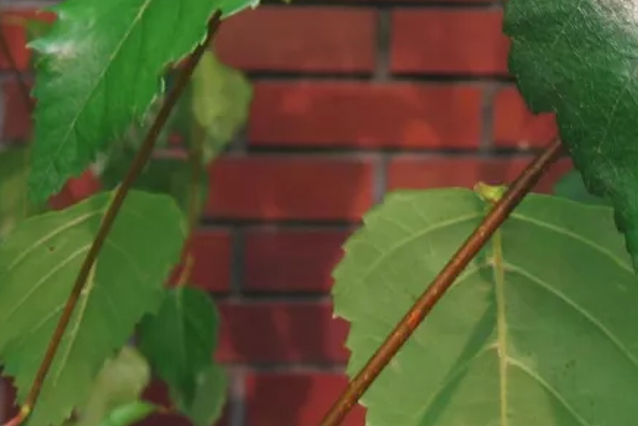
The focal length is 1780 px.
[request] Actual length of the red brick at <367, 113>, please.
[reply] 0.7 ft
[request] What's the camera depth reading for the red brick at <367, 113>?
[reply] 5.2 ft
